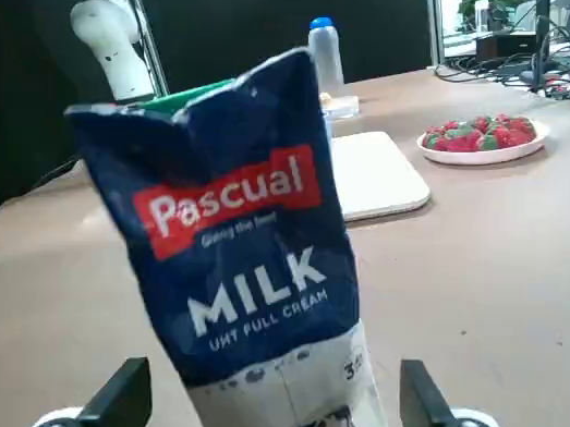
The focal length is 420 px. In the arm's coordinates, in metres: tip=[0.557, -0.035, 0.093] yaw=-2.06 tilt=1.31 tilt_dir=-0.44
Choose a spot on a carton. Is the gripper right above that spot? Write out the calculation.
Carton: at (252, 278)
Spot straight below the gripper: (279, 362)
Gap right in the picture: about 0.001 m
Gap up in the picture: about -0.010 m, after correcting for the viewing angle (in raw pixels, the point is above the landing spot)
Picture right, in the arm's axes = (cos(yaw), sin(yaw)) = (cos(-2.06), sin(-2.06)) = (-0.470, -0.883)
Picture up, in the arm's axes = (-sin(yaw), cos(yaw)) = (0.883, -0.470)
Move = gap right * picture right + gap up * picture up = 0.001 * (-0.470, -0.883) + (-0.010) * (0.883, -0.470) = (-0.009, 0.004) m
Goal = tip + move = (0.557, -0.035) + (-0.009, 0.004) = (0.548, -0.031) m
Length of the move = sqrt((-0.009)^2 + 0.004^2) = 0.010 m
Lined up (within 0.02 m)? 0.010 < 0.02, so yes
